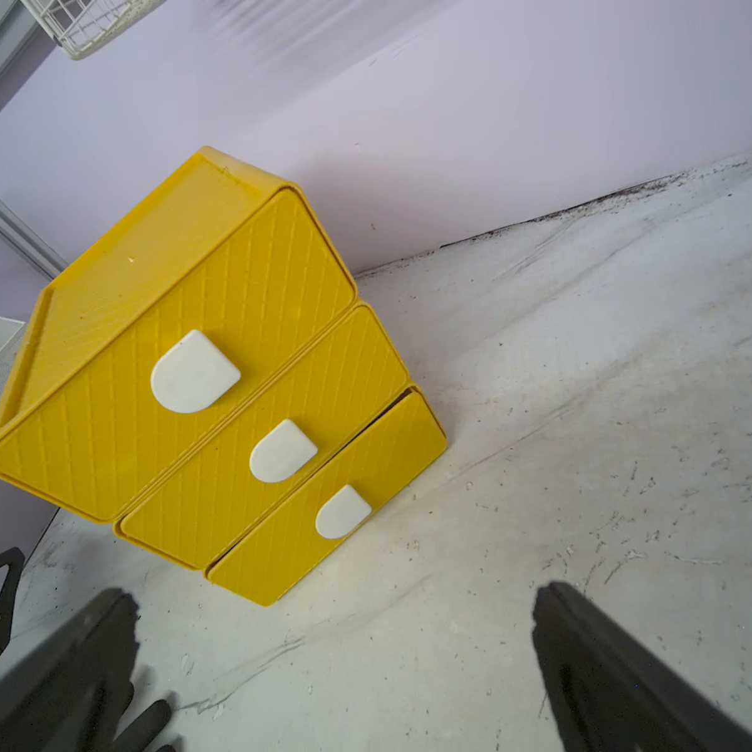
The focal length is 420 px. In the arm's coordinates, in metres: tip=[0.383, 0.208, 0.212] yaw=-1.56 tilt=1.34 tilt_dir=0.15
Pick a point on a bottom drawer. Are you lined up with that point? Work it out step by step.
Bottom drawer: pixel (387, 455)
Going straight down, the gripper lands: below the picture
Gap right in the picture ~ -0.037 m
Gap up in the picture ~ 0.146 m
Picture right, in the arm's axes = (cos(yaw), sin(yaw)) = (cos(-1.56), sin(-1.56)) = (0.011, -1.000)
Picture up, in the arm's axes = (-sin(yaw), cos(yaw)) = (1.000, 0.011)
Move = gap right * picture right + gap up * picture up = -0.037 * (0.011, -1.000) + 0.146 * (1.000, 0.011) = (0.146, 0.039) m
Goal = tip + move = (0.383, 0.208) + (0.146, 0.039) = (0.529, 0.247) m
Length of the move = sqrt(0.146**2 + 0.039**2) = 0.151 m
Lined up (within 0.02 m)? 0.151 >= 0.02, so no
